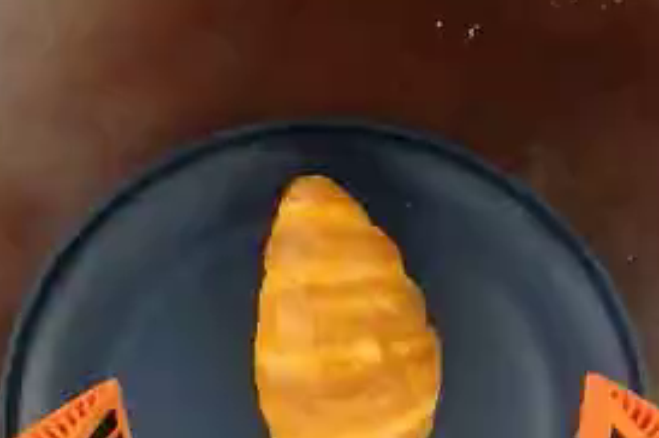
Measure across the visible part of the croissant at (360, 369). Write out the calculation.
Physical size ~ 6.1 cm
Opposite edges: (256, 369), (438, 369)
Size in the image = 438 - 256 = 182 px
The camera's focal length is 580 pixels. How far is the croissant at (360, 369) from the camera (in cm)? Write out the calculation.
Depth = focal length * physical size / size in the image = 580 * 6.1 / 182 = 19.4 cm
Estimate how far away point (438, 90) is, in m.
0.22
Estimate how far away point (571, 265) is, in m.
0.22
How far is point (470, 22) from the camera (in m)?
0.22
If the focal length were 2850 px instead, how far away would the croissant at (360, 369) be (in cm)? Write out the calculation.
Depth = focal length * physical size / size in the image = 2850 * 6.1 / 182 = 95.5 cm
